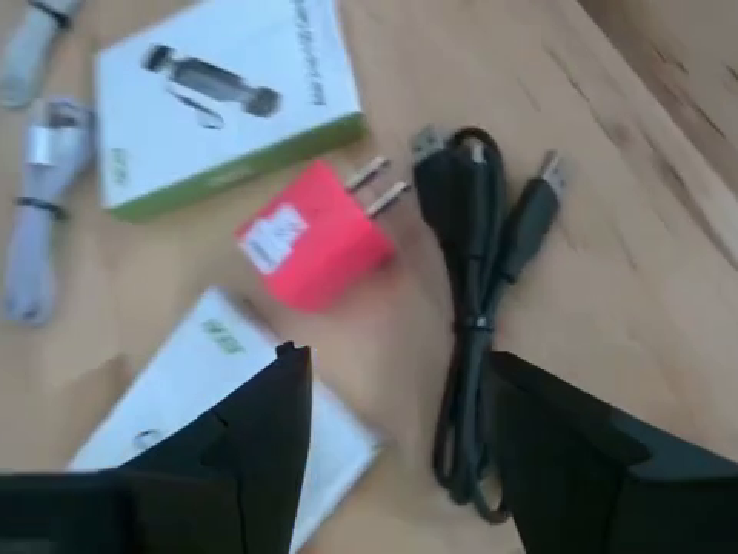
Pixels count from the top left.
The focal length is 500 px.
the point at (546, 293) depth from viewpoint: 16 cm.
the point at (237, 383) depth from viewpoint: 17 cm.
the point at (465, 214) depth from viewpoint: 16 cm.
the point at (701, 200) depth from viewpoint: 15 cm.
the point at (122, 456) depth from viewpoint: 18 cm.
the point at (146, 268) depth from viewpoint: 21 cm.
